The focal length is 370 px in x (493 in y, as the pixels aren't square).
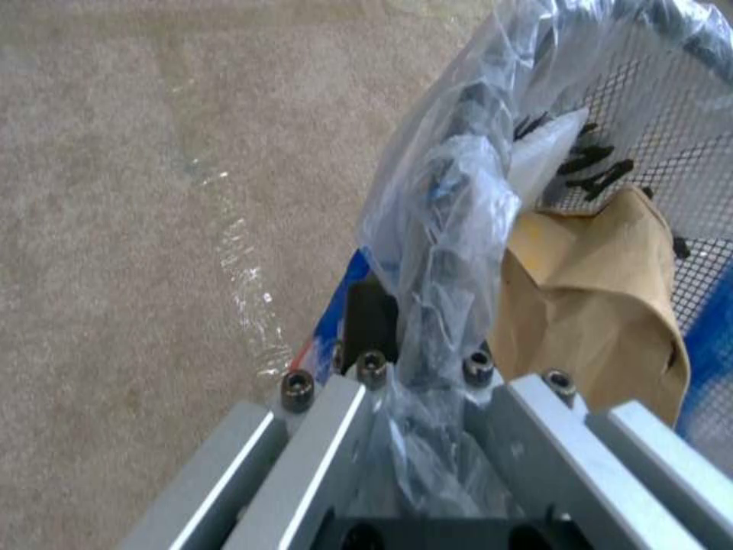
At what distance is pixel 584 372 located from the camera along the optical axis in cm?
13.9

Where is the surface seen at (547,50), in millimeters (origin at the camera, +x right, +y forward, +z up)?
(59, 122, 55)

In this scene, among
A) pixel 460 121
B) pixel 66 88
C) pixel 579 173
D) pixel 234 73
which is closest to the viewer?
pixel 460 121

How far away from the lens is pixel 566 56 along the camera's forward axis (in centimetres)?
12.9

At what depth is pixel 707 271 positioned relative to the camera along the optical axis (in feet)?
0.583

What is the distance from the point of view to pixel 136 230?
1.418 feet

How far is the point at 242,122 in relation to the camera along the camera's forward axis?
53.9 centimetres

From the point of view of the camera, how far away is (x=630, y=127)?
0.158 metres

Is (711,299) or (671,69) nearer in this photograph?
(671,69)

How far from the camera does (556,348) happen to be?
142mm

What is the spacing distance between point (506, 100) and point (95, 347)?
41.9 centimetres

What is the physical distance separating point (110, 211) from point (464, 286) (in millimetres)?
467

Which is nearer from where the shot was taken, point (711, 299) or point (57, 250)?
point (711, 299)

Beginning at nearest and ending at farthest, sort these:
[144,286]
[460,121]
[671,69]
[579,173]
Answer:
[460,121] < [671,69] < [579,173] < [144,286]

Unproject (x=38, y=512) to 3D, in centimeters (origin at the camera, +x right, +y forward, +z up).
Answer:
(-27.4, 31.2, -15.1)

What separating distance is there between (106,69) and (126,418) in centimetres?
36.8

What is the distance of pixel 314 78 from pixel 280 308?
1.054ft

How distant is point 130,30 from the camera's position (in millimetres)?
546

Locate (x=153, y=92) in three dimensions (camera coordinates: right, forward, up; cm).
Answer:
(-29.4, 51.5, 18.7)

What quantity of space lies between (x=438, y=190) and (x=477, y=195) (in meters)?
0.010

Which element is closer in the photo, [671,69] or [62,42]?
[671,69]

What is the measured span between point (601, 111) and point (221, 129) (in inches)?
19.12

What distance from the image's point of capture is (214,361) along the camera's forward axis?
1.314ft
